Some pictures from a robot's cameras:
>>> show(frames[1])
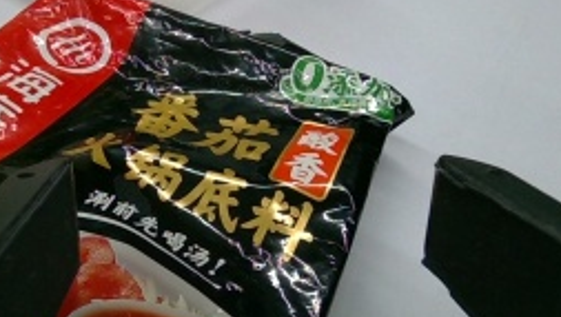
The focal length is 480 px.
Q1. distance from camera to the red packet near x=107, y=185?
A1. approximately 127 millimetres

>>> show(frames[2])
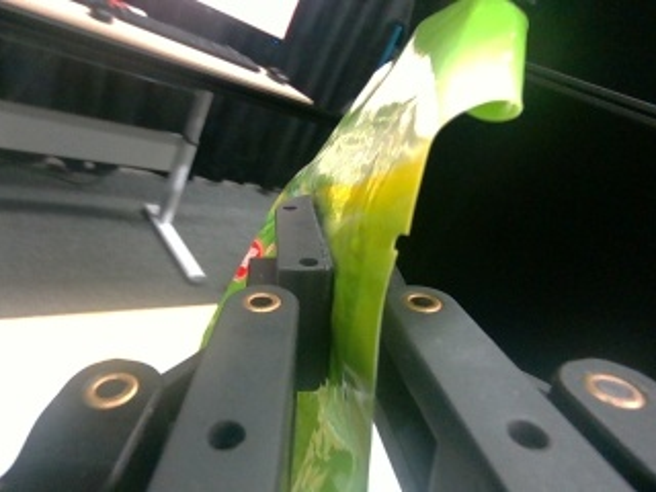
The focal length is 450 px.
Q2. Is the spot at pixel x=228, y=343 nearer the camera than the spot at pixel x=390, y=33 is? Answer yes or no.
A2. yes

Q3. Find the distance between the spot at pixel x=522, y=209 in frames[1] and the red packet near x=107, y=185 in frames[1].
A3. approximately 96 millimetres

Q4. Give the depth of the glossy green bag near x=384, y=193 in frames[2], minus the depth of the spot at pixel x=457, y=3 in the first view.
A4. -207 millimetres

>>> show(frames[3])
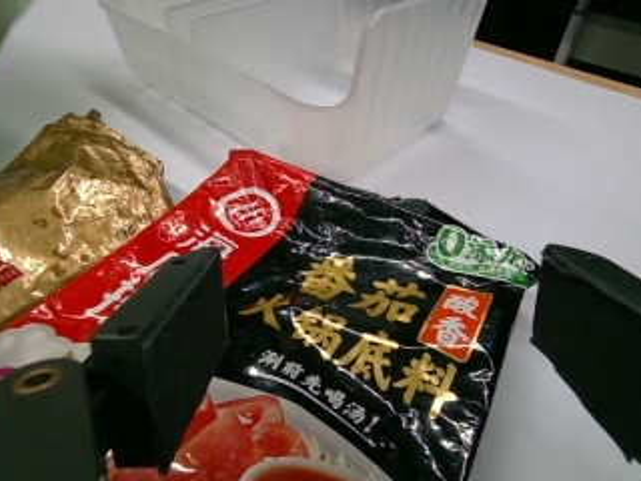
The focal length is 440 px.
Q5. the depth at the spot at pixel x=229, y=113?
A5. approximately 255 millimetres

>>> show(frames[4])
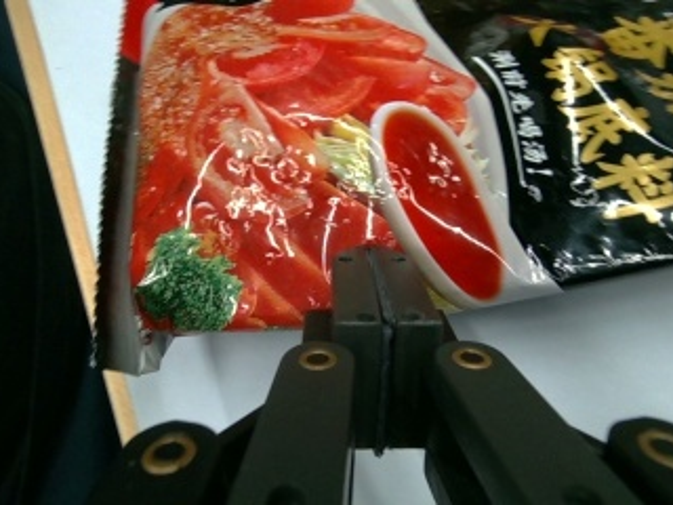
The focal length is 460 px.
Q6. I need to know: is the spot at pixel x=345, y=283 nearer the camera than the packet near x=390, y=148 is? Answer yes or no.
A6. yes

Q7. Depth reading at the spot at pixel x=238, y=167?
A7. approximately 141 millimetres

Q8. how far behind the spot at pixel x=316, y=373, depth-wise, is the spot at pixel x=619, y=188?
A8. approximately 79 millimetres

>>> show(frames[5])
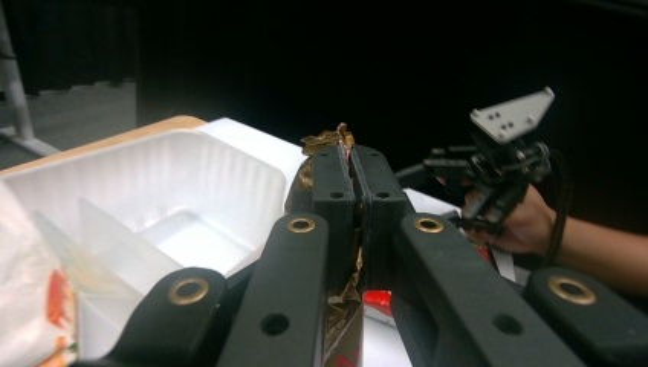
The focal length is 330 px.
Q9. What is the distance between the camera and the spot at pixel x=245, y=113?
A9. approximately 1332 millimetres

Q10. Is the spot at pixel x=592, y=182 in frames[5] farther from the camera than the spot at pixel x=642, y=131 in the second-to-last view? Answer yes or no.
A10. yes

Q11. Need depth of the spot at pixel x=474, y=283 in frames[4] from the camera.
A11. approximately 135 millimetres

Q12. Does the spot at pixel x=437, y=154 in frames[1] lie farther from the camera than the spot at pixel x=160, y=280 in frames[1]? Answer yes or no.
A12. yes

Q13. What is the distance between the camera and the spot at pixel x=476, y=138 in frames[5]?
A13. approximately 350 millimetres

